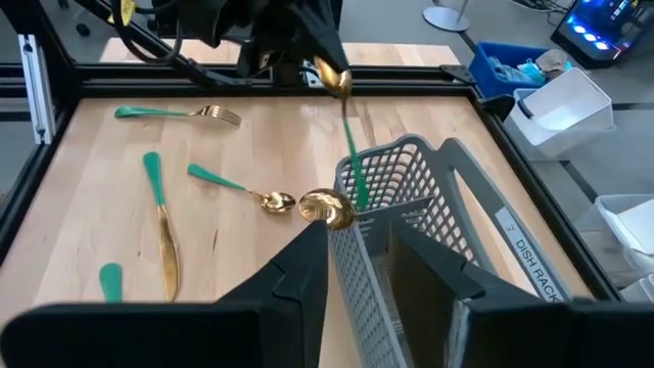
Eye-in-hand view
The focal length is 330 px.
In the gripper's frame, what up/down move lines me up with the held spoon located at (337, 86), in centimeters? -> Up: 2.9 centimeters.
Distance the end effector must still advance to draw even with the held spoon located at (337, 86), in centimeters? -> Approx. 22.9 centimeters.
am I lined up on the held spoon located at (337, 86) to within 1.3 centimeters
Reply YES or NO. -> NO
